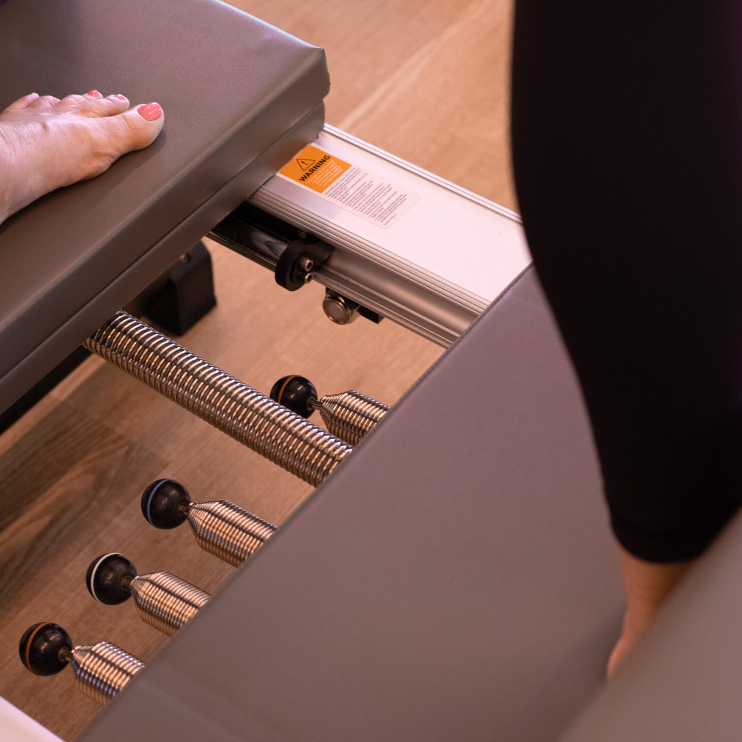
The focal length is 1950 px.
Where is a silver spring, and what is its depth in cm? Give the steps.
Location: (219, 397)
Endpoints: (101, 327), (336, 464)
Span in the image = √((336 - 101)² + (464 - 327)²) = 272 px
True span ≈ 18.8 cm
Depth = focal length · true span / span in the image = 1950 · 18.8 / 272 = 134.8 cm
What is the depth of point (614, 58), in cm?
77.4
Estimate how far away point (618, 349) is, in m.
0.810
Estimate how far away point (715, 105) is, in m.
0.785
